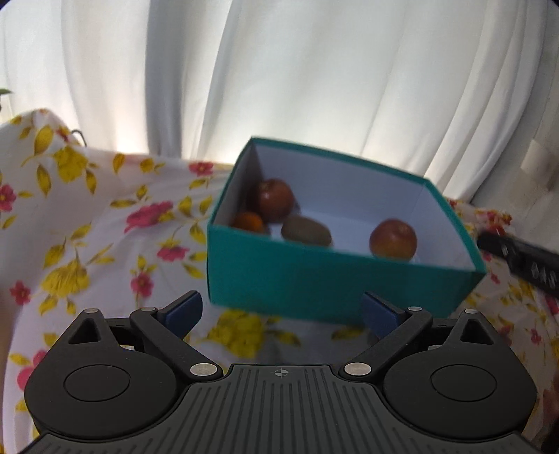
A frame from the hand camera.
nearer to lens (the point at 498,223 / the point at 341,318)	the point at 341,318
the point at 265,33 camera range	0.316 m
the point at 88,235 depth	0.295 m
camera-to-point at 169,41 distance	0.293 m
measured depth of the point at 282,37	0.325 m
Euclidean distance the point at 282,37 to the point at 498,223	0.618 m
